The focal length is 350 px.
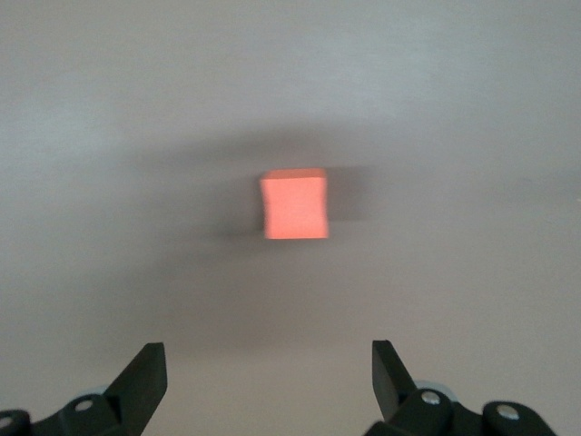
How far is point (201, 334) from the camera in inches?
18.68

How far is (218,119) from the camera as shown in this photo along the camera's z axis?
0.391 meters

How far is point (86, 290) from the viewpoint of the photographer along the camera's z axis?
46.7 cm

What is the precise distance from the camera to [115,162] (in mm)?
413

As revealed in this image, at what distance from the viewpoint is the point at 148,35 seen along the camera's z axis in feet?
1.216

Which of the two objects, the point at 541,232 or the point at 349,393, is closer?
the point at 541,232

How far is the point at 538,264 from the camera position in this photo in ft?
1.361

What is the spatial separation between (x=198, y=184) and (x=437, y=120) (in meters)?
0.277

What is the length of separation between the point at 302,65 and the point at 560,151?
0.293 metres

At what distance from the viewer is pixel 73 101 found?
39.5 centimetres

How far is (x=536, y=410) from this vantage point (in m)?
0.473

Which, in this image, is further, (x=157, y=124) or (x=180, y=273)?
(x=180, y=273)

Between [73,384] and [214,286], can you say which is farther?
[73,384]

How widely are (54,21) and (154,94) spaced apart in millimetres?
126

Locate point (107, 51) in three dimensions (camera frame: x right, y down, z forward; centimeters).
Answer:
(-20.1, -18.3, 37.8)

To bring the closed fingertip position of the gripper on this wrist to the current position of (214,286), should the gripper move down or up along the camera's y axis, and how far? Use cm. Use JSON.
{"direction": "down", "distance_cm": 2.7}

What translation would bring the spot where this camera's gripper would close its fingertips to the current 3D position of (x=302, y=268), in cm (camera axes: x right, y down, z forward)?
(2.3, 0.1, 27.3)

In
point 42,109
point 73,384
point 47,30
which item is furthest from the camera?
point 73,384

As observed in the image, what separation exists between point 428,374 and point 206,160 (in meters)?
0.399

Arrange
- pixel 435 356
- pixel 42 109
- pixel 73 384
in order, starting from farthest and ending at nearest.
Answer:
pixel 73 384
pixel 435 356
pixel 42 109

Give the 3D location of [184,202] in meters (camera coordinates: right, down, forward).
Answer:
(-0.130, -0.021, 0.422)

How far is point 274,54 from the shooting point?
0.368m

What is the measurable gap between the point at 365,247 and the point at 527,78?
0.246m

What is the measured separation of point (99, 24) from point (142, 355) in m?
0.381

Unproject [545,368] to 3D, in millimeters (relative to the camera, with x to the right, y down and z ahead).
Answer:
(329, 194, 454)

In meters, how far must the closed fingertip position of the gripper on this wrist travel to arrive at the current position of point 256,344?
0.331

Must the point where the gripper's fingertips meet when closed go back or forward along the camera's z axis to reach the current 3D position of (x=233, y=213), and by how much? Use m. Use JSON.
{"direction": "forward", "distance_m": 0.258}
